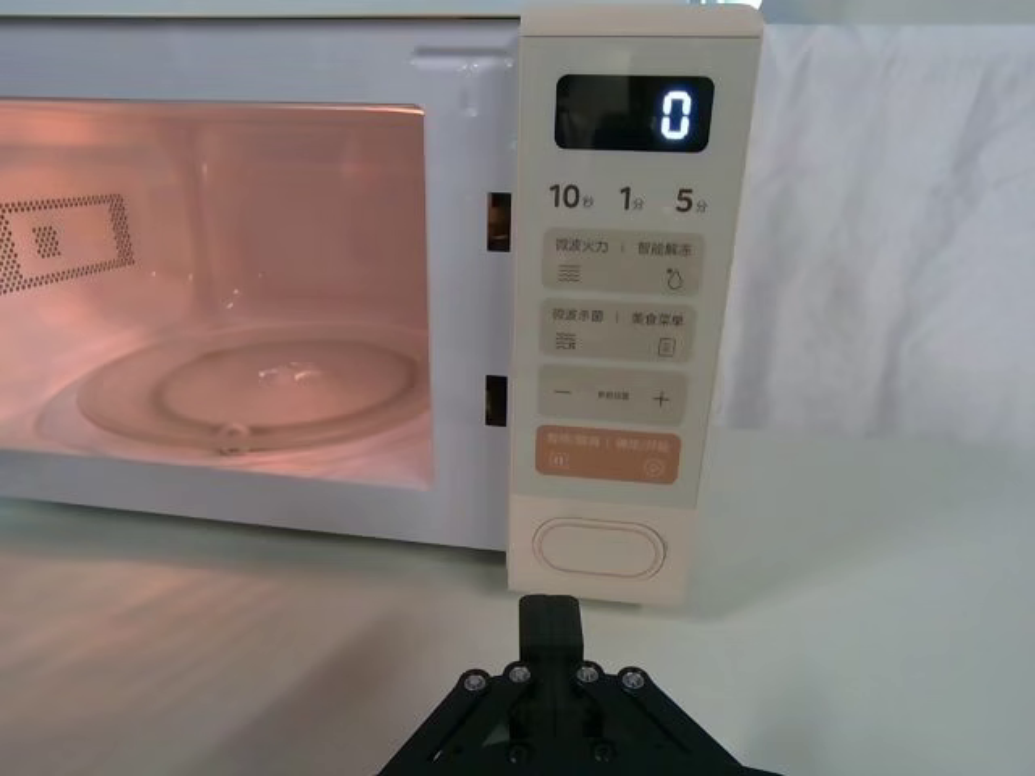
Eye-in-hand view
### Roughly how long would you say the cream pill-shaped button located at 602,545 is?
Approx. 5.8cm

